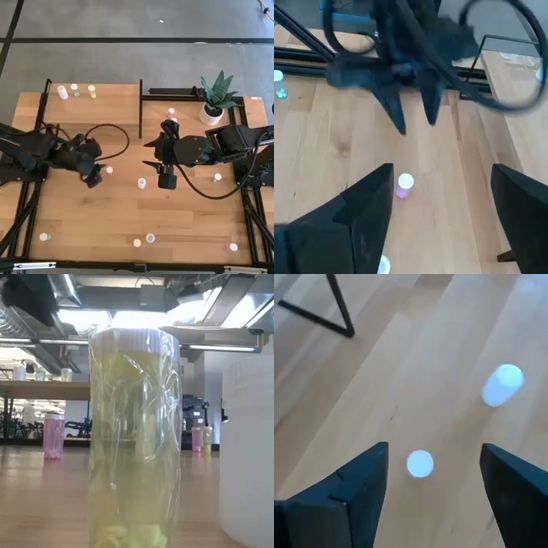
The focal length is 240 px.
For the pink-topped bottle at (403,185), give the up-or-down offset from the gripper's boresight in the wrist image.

Down by 0.176 m.

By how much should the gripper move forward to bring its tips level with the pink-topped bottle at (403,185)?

0.270 m.

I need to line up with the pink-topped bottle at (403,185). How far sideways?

Left by 0.034 m.

